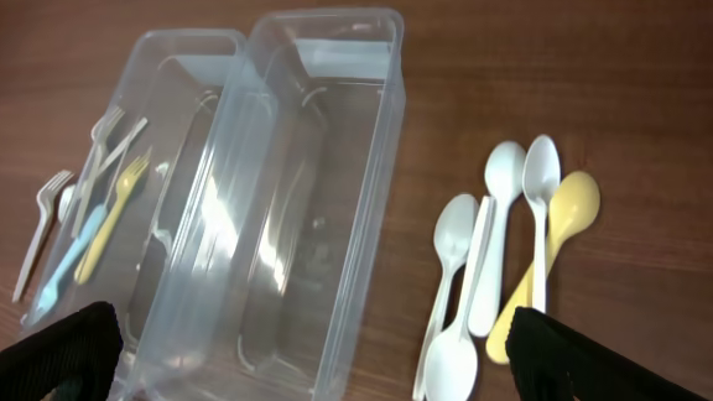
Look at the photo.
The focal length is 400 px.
> Which half, top or bottom, does the white spoon seen at 508,155 occupy after the frame is given a three-quarter turn clockwise?
top
> Is a right pan the correct fix for the yellow spoon seen at 573,208 being off-centre?
yes
